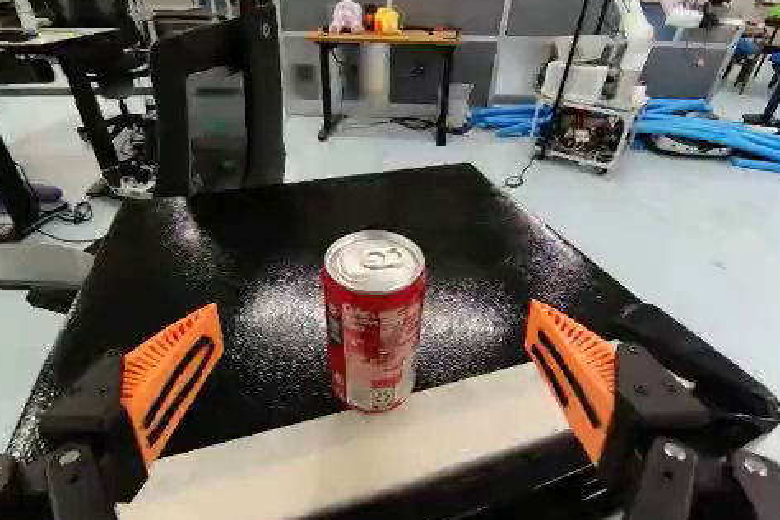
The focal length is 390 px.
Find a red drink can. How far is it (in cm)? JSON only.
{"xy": [372, 328], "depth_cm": 20.9}
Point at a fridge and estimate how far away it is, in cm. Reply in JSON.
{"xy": [292, 229], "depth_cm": 43.4}
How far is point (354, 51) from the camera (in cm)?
314.5
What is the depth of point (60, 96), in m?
3.87
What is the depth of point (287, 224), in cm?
44.2
